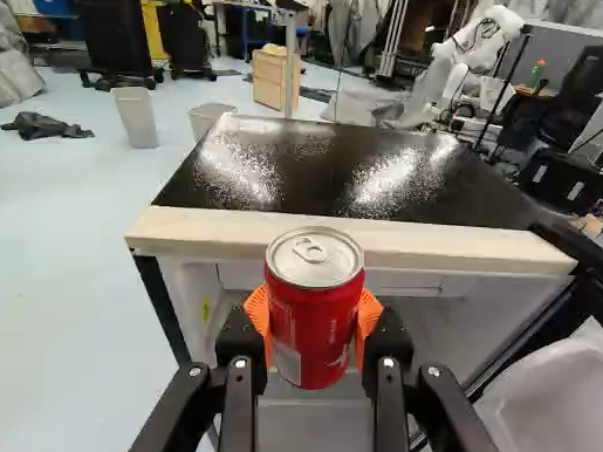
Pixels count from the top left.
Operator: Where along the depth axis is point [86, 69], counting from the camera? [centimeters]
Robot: 389.3 cm
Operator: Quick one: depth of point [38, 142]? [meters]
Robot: 2.281 m
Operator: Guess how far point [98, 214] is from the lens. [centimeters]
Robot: 159.1 cm
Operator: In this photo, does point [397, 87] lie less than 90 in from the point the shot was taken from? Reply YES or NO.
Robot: NO
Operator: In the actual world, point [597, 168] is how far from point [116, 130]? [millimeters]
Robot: 3303 mm
